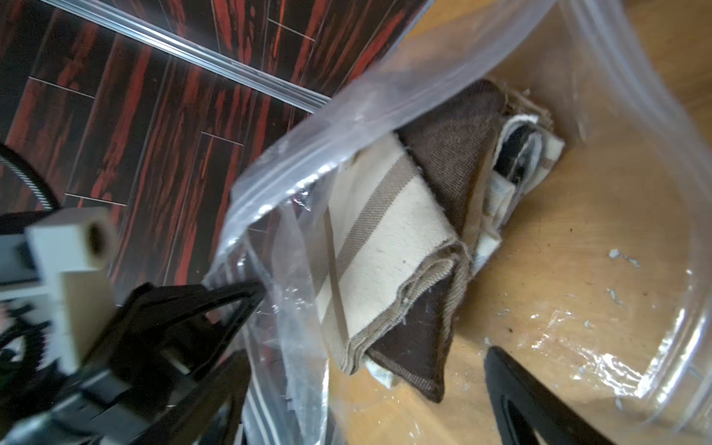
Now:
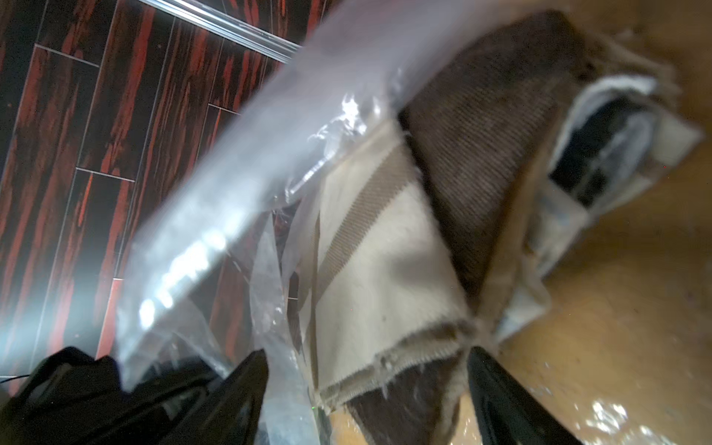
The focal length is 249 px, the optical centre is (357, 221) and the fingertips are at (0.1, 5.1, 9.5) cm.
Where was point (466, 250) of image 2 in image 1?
[452, 210]
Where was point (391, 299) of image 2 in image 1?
[408, 247]
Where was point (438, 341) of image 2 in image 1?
[441, 260]
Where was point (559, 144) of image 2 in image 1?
[496, 150]
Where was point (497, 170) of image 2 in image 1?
[465, 164]
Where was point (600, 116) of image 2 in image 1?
[515, 135]
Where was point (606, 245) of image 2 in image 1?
[530, 211]
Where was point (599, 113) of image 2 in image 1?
[514, 133]
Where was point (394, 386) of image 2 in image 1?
[411, 310]
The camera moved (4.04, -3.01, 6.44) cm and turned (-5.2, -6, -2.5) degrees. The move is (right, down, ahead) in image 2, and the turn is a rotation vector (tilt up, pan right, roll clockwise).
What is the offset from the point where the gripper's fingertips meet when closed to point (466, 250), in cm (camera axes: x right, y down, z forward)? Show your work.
In image 1: (452, 210)
Lens distortion: small
Without the rotation = (452, 210) rotated by (5.2, 6, 2.5) degrees = (485, 191)
Disparity in y = 191 - 250 = -59 px
Pixels from centre = 191 - 221 = -30 px
Depth = (focal length × move down - pixels from centre × move ahead) / disparity = (249 × (-3.01) - (-30) × 6.44) / (-59) = (-749.49 - (-193.2)) / (-59) = -556.29 / (-59) = 9.4 cm
Right of the camera = (x - centre x) × depth / focal length = (466 - 357) × 9.4 / 249 = 4.1 cm
Down from the camera = (y - centre y) × depth / focal length = (250 - 221) × 9.4 / 249 = 1.1 cm
Offset = (right, down, depth) - fingertips = (4.1, 1.1, 9.4) - (0.1, 5.1, 9.5) = (4.0, -4.0, -0.1) cm
Between the fingers? no
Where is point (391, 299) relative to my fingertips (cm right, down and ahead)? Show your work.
In image 1: (408, 247)
Lens distortion: small
Without the rotation = (408, 247) rotated by (5.2, 6, 2.5) degrees = (435, 228)
Disparity in y = 228 - 299 = -71 px
Pixels from centre = 228 - 221 = 7 px
Depth = (focal length × move down - pixels from centre × move ahead) / disparity = (249 × (-3.01) - 7 × 6.44) / (-71) = (-749.49 - 45.08) / (-71) = -794.57 / (-71) = 11.2 cm
Right of the camera ≈ 1.5 cm
Down from the camera ≈ 3.3 cm
Offset = (right, down, depth) - fingertips = (1.5, 3.3, 11.2) - (0.1, 5.1, 9.5) = (1.4, -1.8, 1.7) cm
Between the fingers? no
